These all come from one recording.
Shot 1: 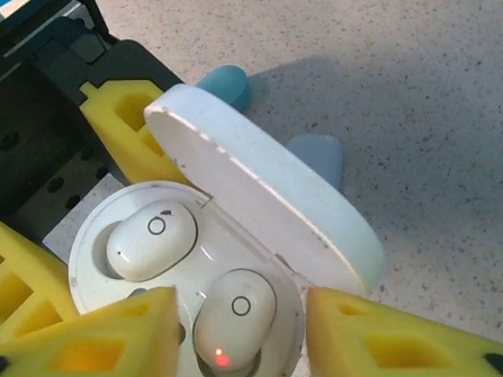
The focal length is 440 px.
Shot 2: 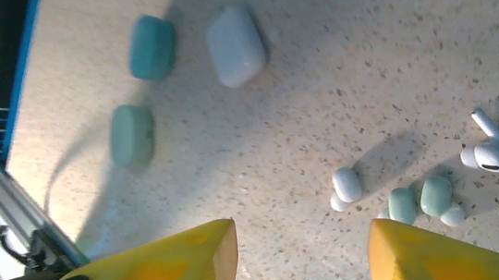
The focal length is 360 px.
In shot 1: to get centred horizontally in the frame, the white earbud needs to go right.
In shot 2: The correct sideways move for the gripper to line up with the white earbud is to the right.
